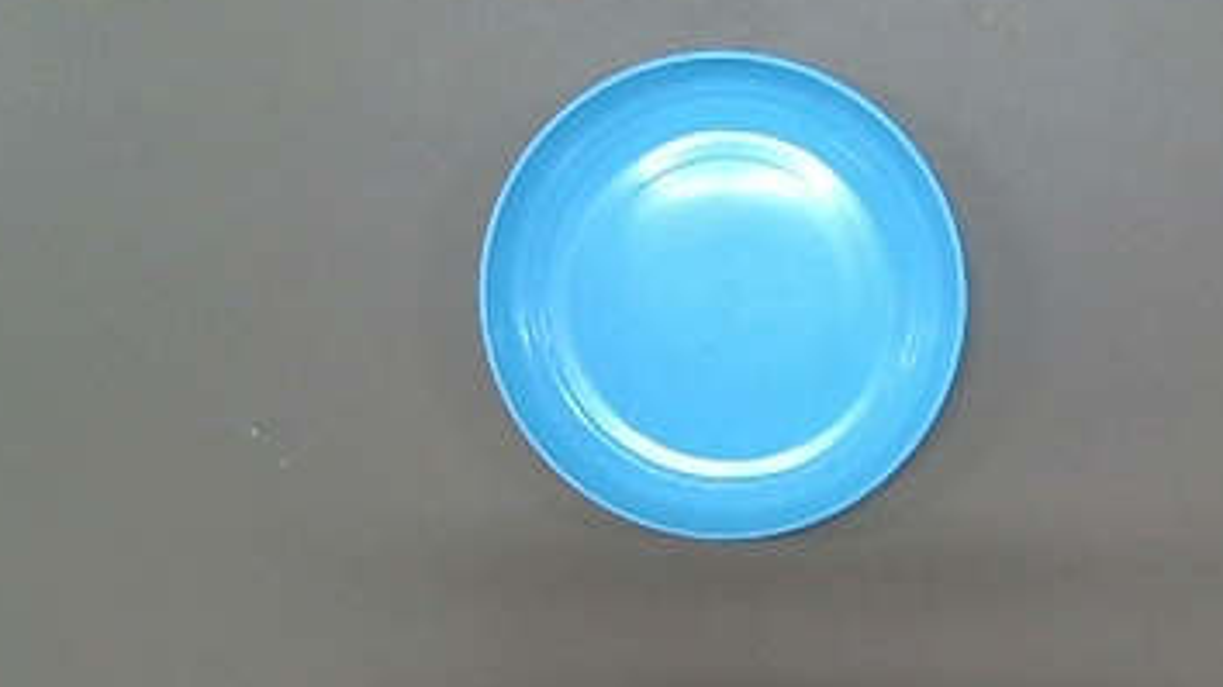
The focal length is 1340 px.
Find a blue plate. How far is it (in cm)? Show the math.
Location: (723, 267)
Opposite edges: (481, 295), (965, 295)
Size in pixels = 965 - 481 = 484 px
Real size ≈ 19.7 cm
Distance from the camera = focal length * real size / size in pixels = 1340 * 19.7 / 484 = 54.5 cm
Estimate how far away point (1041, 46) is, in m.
0.554
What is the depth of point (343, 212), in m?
0.570
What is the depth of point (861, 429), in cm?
55.7
